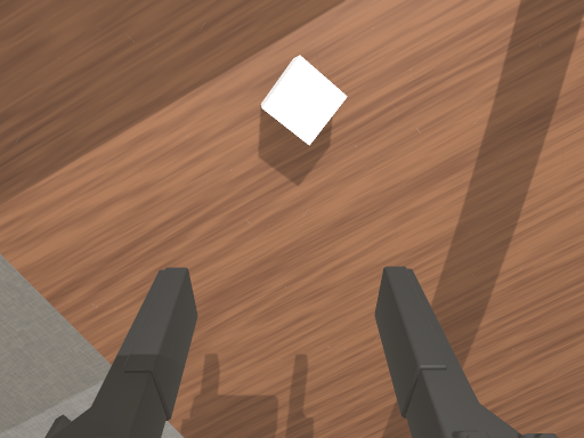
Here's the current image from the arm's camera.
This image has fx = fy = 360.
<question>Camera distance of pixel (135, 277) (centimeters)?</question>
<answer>29.8 cm.</answer>
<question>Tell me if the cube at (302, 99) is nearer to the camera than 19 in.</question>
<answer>Yes.</answer>
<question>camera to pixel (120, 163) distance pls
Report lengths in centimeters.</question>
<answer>26.3 cm.</answer>
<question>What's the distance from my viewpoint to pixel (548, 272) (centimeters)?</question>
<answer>33.8 cm.</answer>
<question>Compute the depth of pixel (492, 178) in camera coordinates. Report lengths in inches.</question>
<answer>11.7 in.</answer>
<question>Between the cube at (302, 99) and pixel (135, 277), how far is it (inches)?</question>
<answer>7.8 in.</answer>
